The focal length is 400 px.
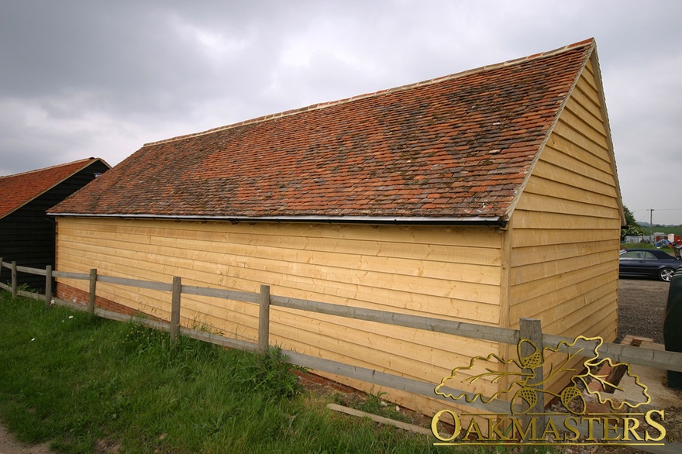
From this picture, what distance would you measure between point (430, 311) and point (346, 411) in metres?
1.71

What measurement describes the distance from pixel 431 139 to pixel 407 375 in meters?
3.87

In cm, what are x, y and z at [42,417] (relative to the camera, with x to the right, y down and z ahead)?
(-348, 222, 471)

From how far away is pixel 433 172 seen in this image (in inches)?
236

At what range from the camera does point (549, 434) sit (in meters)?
4.14

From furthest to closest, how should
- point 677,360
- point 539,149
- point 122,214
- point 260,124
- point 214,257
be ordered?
point 260,124
point 122,214
point 214,257
point 539,149
point 677,360

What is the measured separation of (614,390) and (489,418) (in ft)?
12.2

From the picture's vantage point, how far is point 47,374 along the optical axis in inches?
223

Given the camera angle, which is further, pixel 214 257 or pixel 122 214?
pixel 122 214

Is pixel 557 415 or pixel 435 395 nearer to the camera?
pixel 557 415

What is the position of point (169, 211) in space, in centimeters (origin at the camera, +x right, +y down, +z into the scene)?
(-406, -38, 956)

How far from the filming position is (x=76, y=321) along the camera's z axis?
7.77 metres

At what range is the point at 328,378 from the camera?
652 centimetres

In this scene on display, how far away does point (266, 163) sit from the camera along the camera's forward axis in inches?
384

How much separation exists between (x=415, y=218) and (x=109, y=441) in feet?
13.8

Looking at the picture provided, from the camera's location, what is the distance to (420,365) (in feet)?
17.9

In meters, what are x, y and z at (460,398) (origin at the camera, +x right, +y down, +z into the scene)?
(1.10, 1.58, 3.72)

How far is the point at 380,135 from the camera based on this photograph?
26.9 feet

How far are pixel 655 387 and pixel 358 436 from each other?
16.2ft

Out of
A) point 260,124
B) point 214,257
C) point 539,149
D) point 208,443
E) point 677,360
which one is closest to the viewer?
point 677,360

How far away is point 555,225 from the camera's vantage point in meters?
6.18

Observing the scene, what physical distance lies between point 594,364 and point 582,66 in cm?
553

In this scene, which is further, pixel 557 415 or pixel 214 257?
pixel 214 257
